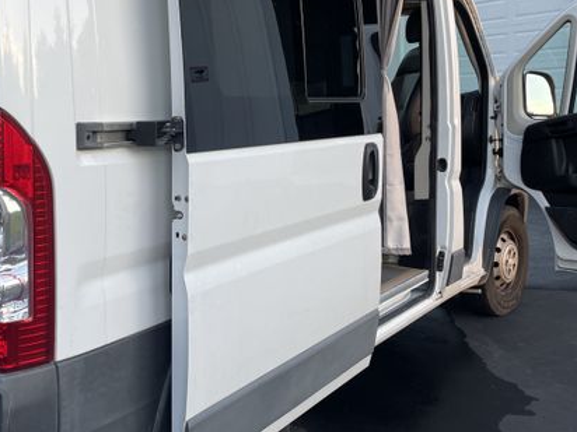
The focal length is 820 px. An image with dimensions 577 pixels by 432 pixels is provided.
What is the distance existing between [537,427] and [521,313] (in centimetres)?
182

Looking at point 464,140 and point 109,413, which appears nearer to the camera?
point 109,413

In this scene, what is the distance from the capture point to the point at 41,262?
6.38ft

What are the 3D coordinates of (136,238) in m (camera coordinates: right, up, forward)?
(-0.41, -0.06, 2.22)

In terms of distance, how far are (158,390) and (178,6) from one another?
1.07 metres

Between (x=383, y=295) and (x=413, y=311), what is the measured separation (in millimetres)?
223

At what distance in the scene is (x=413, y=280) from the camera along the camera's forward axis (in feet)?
14.5

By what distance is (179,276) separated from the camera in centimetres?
224

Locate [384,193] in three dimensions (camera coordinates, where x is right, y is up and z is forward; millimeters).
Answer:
(499, 121, 4411)

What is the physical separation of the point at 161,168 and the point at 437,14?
2435 mm

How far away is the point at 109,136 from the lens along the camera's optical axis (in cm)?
212

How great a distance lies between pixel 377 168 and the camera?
3430 millimetres

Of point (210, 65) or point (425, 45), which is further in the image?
point (425, 45)

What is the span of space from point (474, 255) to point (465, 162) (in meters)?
0.65

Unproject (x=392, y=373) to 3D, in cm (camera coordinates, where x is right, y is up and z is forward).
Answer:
(57, -87, 470)

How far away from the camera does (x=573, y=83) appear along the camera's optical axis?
5068 mm

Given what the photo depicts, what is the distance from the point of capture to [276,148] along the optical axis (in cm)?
266

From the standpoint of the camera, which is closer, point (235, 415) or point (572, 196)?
point (235, 415)

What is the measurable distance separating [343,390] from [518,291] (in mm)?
1928

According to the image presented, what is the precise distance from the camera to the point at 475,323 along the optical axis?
18.4ft

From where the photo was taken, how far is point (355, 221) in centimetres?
328

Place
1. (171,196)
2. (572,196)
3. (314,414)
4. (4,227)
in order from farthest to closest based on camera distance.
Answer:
(572,196) → (314,414) → (171,196) → (4,227)

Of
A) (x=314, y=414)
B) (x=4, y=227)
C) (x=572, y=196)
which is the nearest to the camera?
(x=4, y=227)
